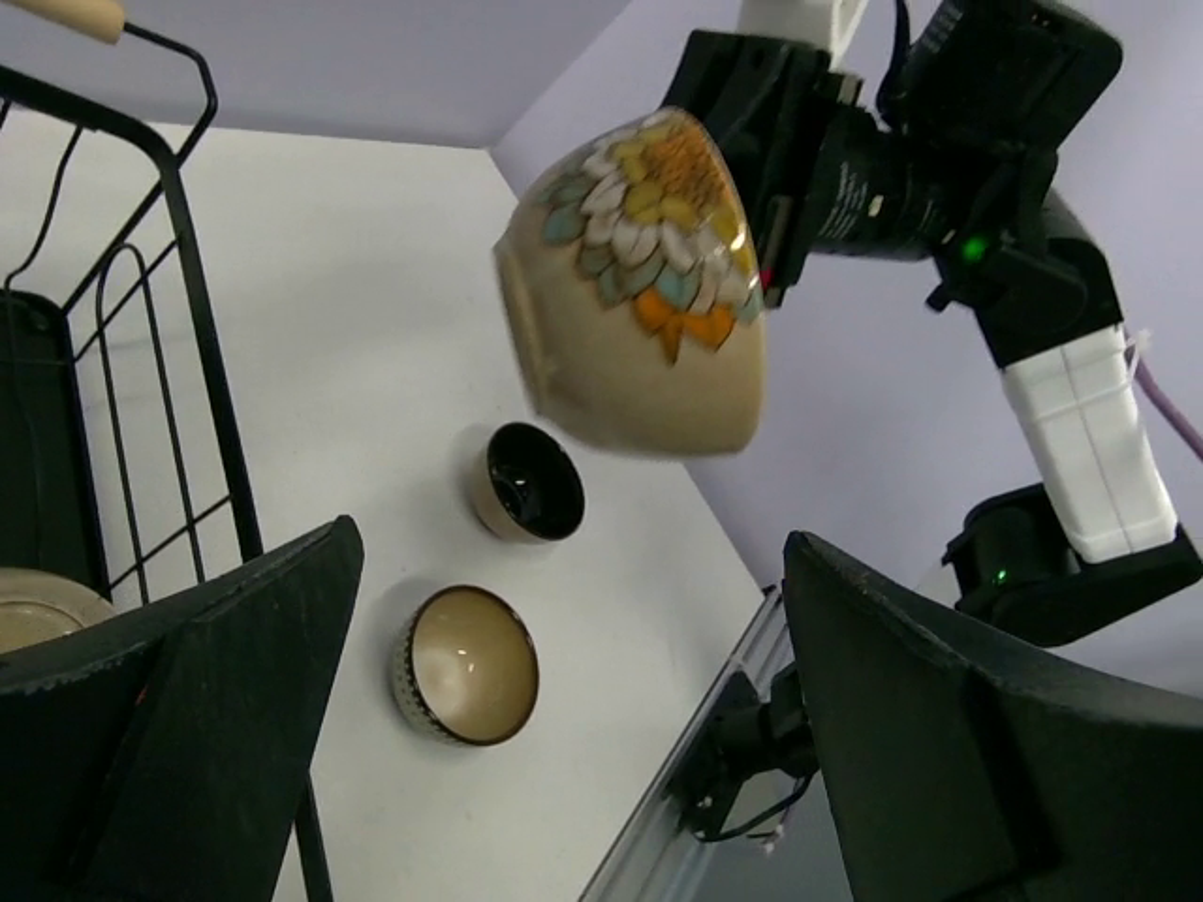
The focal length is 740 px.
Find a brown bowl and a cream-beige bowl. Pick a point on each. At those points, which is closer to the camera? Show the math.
Brown bowl: at (465, 662), depth: about 55.7 cm
Cream-beige bowl: at (628, 277), depth: about 19.9 cm
Comparison: 19.9 < 55.7
Answer: cream-beige bowl
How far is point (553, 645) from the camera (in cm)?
65.4
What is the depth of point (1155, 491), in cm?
41.4
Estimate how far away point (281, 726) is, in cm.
11.2
